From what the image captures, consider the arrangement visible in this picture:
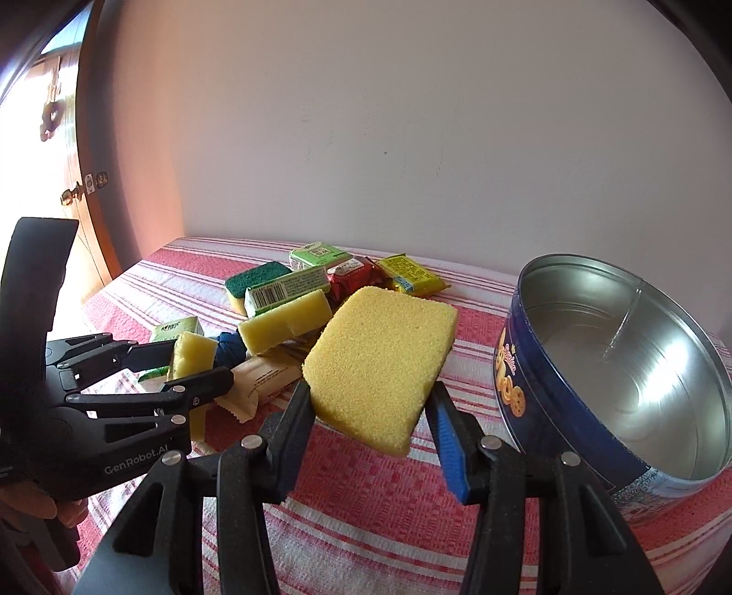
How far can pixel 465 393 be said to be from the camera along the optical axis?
193mm

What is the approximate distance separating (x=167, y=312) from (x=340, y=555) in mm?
315

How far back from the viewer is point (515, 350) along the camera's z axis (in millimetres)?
163

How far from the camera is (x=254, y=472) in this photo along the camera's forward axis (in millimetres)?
64

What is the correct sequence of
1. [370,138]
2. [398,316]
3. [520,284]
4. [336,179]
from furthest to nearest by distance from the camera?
1. [336,179]
2. [370,138]
3. [520,284]
4. [398,316]

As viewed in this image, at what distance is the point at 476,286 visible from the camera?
31.0cm

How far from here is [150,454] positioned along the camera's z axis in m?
0.077

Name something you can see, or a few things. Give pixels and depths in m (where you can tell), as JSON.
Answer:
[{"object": "open blue cookie tin", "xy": [517, 366], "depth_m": 0.157}, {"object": "wooden door", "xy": [83, 183]}, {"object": "beige packet", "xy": [261, 385], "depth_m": 0.174}, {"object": "red-and-white cloth", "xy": [366, 504], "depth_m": 0.131}]

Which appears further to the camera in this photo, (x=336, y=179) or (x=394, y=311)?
(x=336, y=179)

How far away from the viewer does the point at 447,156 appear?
0.291 metres

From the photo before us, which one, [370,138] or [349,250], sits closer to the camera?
[370,138]

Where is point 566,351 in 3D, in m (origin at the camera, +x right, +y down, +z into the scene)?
(0.189, 0.034, 0.219)

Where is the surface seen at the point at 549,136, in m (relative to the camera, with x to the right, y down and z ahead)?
(0.211, -0.207, 0.226)

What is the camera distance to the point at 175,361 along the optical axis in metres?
0.144

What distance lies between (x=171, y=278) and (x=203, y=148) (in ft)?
0.834

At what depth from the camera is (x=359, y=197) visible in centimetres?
36.1

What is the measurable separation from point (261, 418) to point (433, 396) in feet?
0.429

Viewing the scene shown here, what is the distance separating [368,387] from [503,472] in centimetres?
5.8
